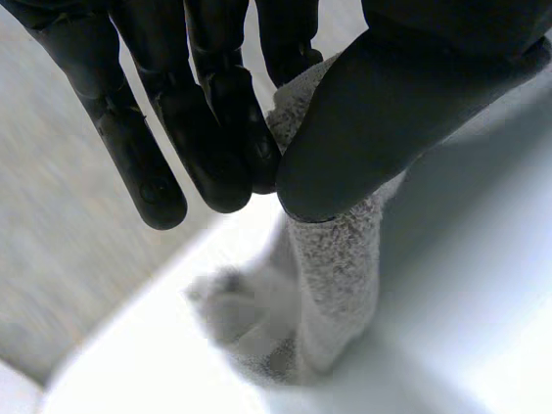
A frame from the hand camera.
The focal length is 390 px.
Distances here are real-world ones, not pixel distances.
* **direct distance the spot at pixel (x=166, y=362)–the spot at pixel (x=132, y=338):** 0.116 metres
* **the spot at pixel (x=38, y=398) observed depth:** 0.537 metres
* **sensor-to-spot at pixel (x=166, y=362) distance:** 0.422 metres
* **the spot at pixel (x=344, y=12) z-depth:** 0.668 metres
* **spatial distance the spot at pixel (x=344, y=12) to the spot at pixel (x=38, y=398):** 0.777 metres
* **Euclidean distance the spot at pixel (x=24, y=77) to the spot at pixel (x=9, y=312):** 0.335 metres
